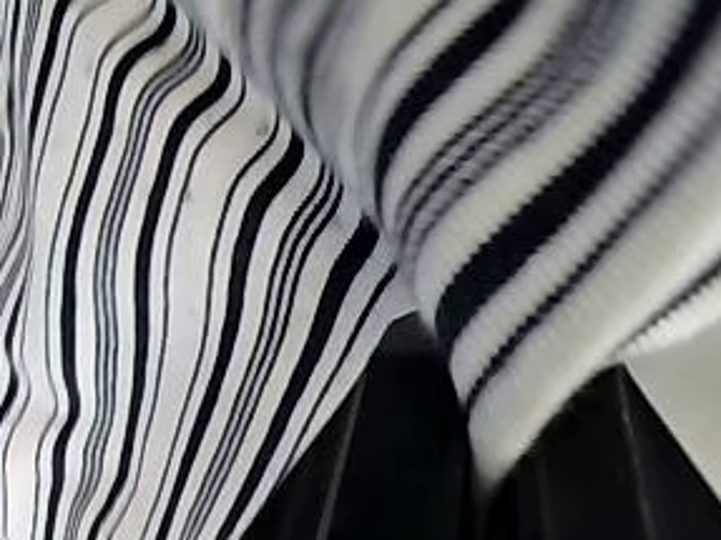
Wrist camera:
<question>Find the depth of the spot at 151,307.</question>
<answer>15.7 centimetres</answer>
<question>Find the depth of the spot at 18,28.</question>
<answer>17.4 centimetres</answer>
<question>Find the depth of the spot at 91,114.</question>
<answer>16.0 centimetres</answer>
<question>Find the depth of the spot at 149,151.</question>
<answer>14.8 centimetres</answer>
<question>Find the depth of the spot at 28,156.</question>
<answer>18.5 centimetres</answer>
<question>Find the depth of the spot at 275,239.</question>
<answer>12.4 centimetres</answer>
